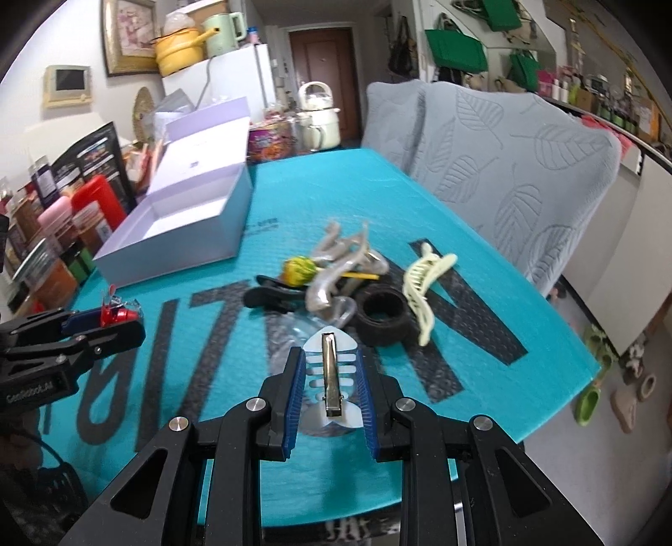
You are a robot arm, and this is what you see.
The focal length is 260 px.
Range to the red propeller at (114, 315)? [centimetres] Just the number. 12.9
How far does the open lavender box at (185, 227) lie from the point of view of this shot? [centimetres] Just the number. 25.6
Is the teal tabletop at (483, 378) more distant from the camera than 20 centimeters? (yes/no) no
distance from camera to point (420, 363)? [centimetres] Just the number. 17.0
